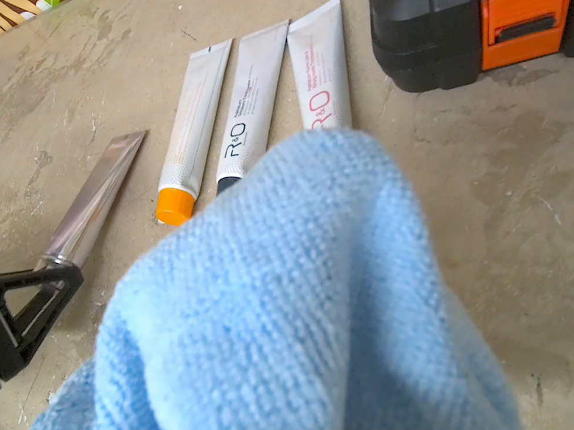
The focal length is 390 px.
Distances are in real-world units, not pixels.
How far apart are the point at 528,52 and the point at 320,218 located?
0.214 metres

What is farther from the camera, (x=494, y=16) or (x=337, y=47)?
(x=337, y=47)

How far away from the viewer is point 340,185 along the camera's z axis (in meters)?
0.077

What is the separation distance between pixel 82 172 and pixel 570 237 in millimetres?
415

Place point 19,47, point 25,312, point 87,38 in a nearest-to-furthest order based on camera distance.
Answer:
1. point 25,312
2. point 87,38
3. point 19,47

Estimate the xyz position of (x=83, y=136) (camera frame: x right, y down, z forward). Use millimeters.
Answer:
(-230, -82, 428)

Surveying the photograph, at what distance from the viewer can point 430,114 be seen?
0.267 metres

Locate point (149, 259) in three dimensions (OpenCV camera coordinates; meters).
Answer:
(-0.030, 0.009, 0.082)

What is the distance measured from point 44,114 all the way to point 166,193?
0.301m

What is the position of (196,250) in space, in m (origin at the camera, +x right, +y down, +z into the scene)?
(-0.018, 0.007, 0.076)

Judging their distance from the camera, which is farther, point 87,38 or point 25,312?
point 87,38

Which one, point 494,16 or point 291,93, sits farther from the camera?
point 291,93

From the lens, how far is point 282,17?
0.355m

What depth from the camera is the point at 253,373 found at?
2.48 inches

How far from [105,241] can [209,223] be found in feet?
1.043

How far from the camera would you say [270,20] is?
362 millimetres

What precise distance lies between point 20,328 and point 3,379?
0.133 ft

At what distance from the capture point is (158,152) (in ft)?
1.196

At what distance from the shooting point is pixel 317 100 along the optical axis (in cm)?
27.6

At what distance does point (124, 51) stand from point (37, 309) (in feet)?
0.953

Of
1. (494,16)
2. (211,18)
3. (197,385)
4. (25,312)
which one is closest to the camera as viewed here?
(197,385)

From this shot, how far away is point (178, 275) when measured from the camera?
0.074 m

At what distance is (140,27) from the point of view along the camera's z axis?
0.450 metres
